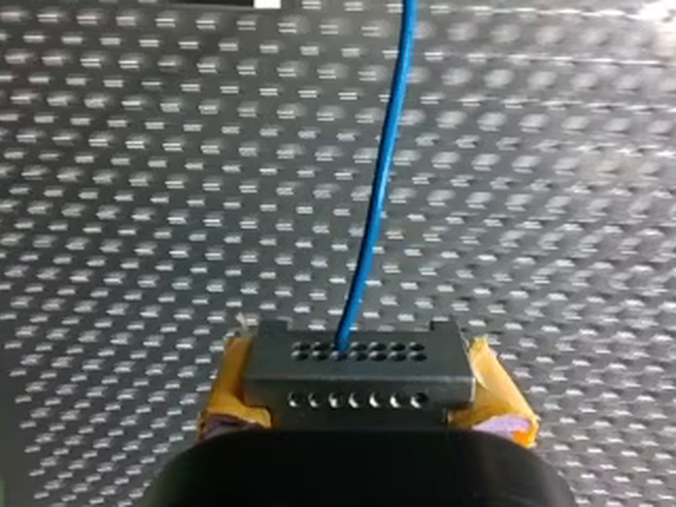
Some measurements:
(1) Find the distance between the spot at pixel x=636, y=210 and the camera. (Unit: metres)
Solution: Approximately 0.320m.
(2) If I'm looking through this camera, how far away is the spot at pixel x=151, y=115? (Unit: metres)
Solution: The camera is 0.330m from the spot at pixel x=151, y=115.
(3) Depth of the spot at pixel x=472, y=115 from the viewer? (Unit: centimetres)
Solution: That's 31.1cm.
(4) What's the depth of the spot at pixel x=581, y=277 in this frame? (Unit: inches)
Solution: It's roughly 13.3in from the lens.
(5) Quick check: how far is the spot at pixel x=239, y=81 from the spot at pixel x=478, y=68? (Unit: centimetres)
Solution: Approximately 11.6cm.
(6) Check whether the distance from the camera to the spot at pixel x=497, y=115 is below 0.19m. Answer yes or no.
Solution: No.
